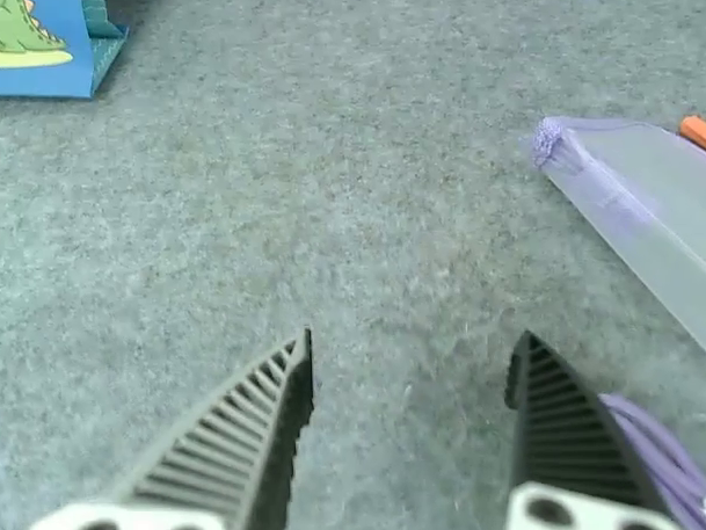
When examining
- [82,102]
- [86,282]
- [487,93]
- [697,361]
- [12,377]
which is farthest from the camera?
[82,102]

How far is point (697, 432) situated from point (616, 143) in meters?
0.152

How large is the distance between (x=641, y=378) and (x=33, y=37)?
43.0 cm

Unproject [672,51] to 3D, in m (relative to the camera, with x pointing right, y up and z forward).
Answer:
(0.217, 0.144, 0.353)

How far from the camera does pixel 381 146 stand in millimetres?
333

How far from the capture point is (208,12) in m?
0.418

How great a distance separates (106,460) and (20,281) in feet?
0.416

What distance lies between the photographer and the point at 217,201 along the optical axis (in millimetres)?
323

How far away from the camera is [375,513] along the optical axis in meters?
0.230

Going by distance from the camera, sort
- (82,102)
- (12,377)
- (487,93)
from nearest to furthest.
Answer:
(12,377) < (487,93) < (82,102)

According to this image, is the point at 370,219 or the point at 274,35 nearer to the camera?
the point at 370,219

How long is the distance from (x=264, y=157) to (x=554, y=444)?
0.923 feet

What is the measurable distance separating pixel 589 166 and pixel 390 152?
11.6 centimetres

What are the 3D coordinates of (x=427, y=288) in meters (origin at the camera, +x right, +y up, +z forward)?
(0.040, -0.012, 0.281)

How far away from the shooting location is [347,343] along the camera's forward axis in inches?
10.60

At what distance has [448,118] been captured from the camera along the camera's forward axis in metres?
0.340

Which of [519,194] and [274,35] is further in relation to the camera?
[274,35]

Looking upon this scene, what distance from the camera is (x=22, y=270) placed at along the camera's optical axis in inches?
12.23

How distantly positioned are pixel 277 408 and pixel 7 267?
11.28 inches

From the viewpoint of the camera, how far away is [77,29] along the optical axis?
0.356 m

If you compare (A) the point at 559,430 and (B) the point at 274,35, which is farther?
(B) the point at 274,35

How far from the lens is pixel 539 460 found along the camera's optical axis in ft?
0.287

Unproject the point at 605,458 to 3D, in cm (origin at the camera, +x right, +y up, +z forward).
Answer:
(4.2, -3.2, 8.7)
